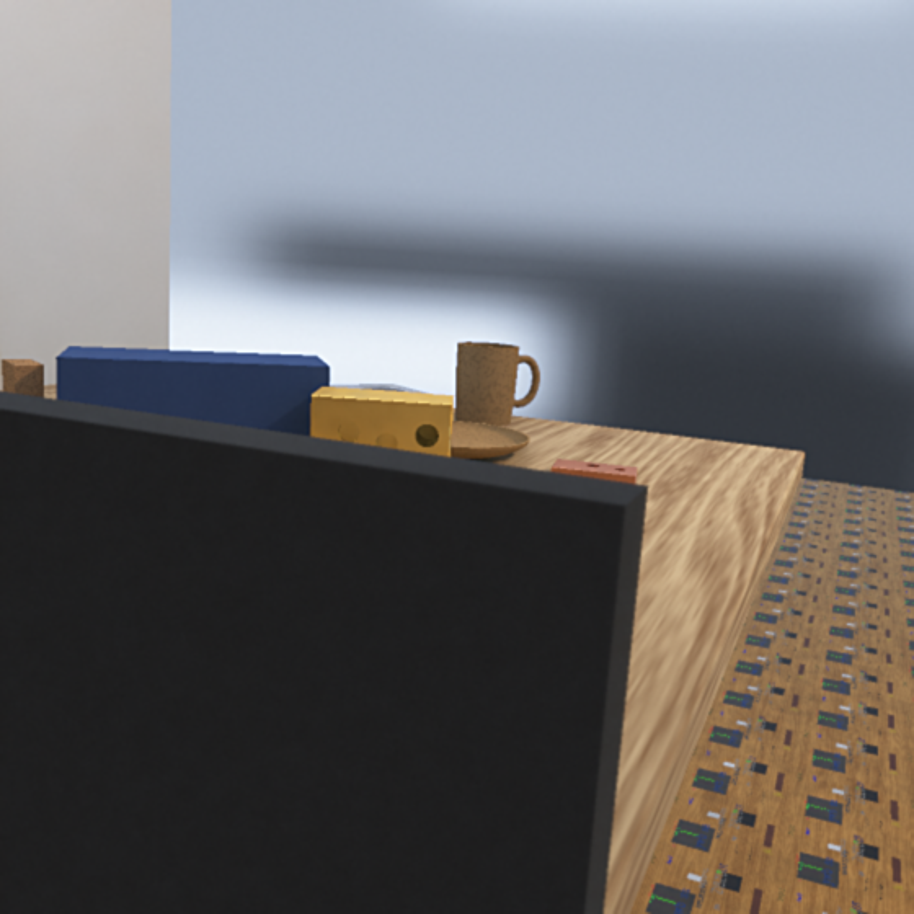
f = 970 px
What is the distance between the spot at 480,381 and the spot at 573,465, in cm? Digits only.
26.8
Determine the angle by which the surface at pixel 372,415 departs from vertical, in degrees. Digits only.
0
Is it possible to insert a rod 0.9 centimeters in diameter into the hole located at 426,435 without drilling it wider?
yes
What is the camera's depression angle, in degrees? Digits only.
11
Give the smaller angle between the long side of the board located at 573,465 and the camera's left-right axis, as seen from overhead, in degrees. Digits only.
13
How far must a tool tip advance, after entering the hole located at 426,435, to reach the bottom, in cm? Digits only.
4.0
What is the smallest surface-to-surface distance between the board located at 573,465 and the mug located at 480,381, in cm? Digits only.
23.1
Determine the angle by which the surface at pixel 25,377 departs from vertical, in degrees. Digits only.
0
